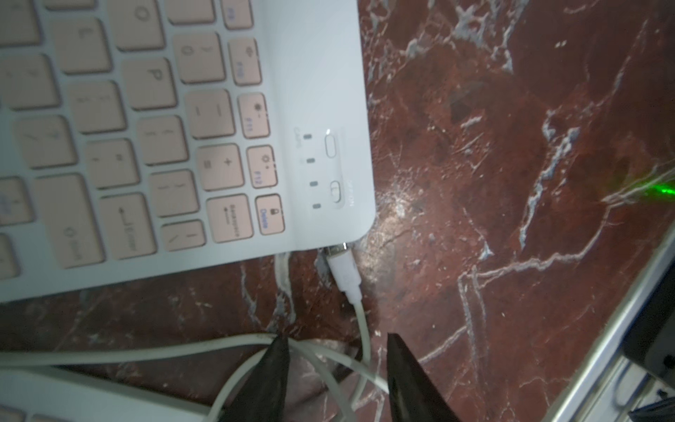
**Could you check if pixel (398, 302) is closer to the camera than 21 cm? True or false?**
true

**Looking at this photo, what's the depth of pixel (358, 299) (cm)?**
Roughly 10.4 cm from the viewpoint.

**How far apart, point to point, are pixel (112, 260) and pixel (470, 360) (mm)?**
Straight line: 162 mm.

